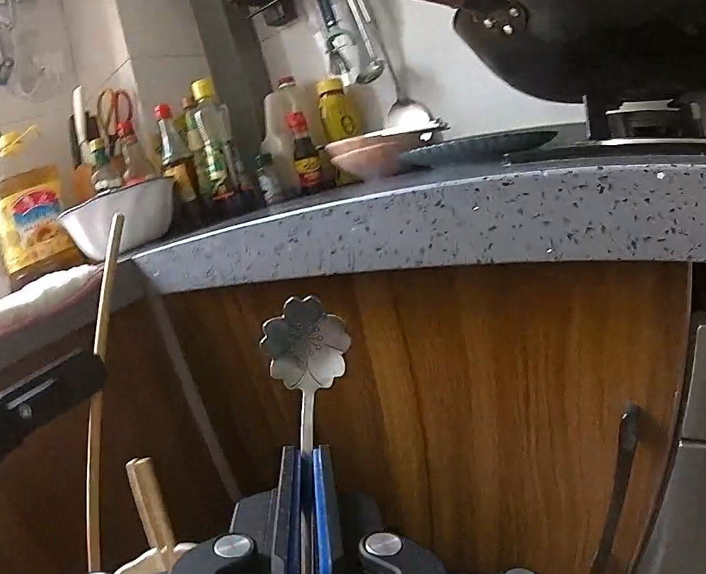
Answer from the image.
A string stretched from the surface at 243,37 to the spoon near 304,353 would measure 96.5 cm.
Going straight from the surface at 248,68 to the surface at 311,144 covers 29.2 cm.
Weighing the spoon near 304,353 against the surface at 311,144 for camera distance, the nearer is the spoon near 304,353.
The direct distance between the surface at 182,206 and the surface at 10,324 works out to 42.6 cm.
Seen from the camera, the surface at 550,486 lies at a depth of 25.8 cm.
